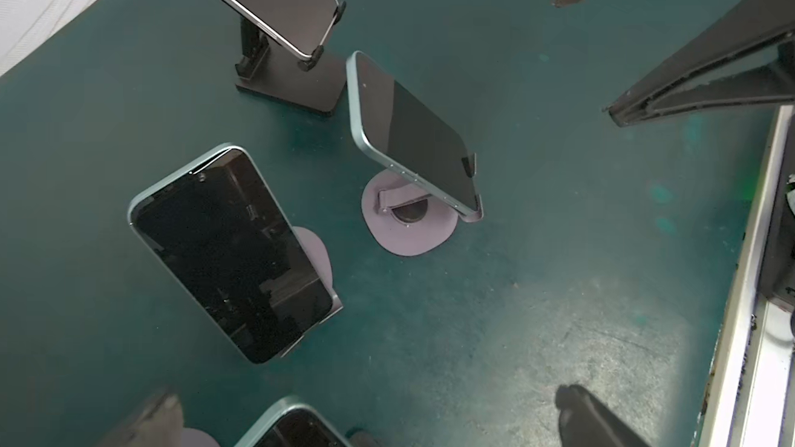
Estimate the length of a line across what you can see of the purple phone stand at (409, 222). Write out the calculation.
Actual size ≈ 8.2 cm
Opposite edges: (363, 192), (441, 243)
Size in pixels = √((441 - 363)² + (243 - 192)²) = 93 px
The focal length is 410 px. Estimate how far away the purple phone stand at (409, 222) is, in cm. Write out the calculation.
Depth = focal length · actual size / size in pixels = 410 · 8.2 / 93 = 36.2 cm
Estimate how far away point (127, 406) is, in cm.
31.0
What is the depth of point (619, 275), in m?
0.337
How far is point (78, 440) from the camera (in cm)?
30.1
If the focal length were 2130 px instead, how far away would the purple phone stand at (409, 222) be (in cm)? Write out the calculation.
Depth = focal length · actual size / size in pixels = 2130 · 8.2 / 93 = 187.8 cm
